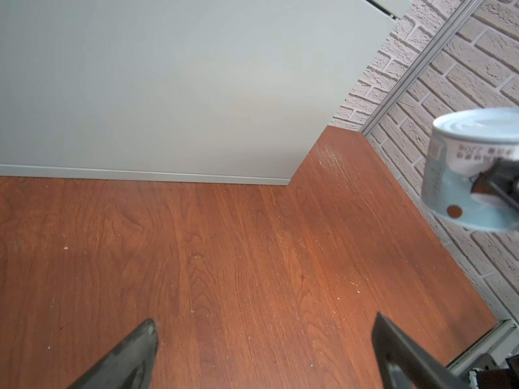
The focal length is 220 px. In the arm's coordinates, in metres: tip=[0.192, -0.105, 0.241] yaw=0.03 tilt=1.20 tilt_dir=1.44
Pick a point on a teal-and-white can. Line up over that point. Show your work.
Teal-and-white can: at (476, 136)
Where the gripper would land: (186, 375)
Offset right in the image ~ 0.114 m
Offset up in the image ~ 0.096 m
Image right, in the arm's axes = (cos(yaw), sin(yaw)) = (cos(0.03), sin(0.03)) = (1.000, 0.030)
Image up, in the arm's axes = (-sin(yaw), cos(yaw)) = (-0.030, 1.000)
Move = offset right * image right + offset up * image up = 0.114 * (1.000, 0.030) + 0.096 * (-0.030, 1.000) = (0.111, 0.099) m
Goal = tip + move = (0.192, -0.105) + (0.111, 0.099) = (0.303, -0.006) m
Distance to move = sqrt(0.111**2 + 0.099**2) = 0.149 m
Lined up before the move (within 0.02 m)? 0.149 >= 0.02, so no
